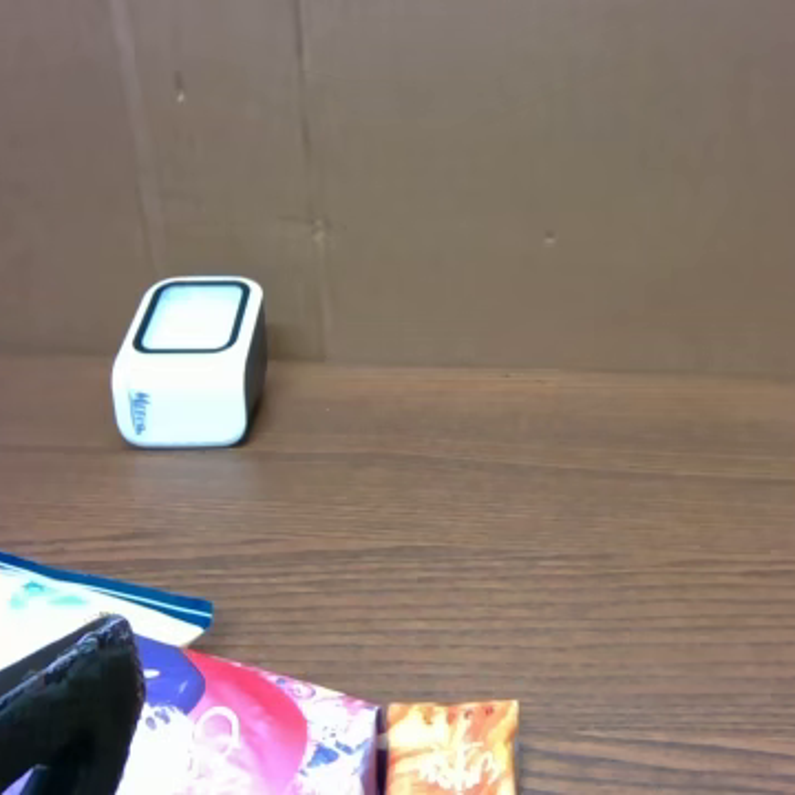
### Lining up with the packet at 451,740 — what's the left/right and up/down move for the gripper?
Just 1.2 centimetres left and 15.3 centimetres down.

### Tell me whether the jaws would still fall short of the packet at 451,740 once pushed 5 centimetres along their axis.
yes

